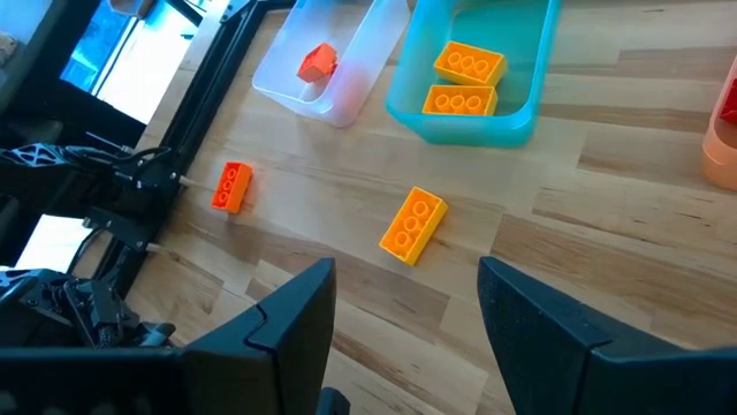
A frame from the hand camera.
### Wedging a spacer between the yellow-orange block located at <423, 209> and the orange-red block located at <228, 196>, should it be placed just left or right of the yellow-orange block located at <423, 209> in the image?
left

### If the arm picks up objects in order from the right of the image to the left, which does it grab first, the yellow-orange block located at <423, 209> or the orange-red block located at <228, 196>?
the yellow-orange block

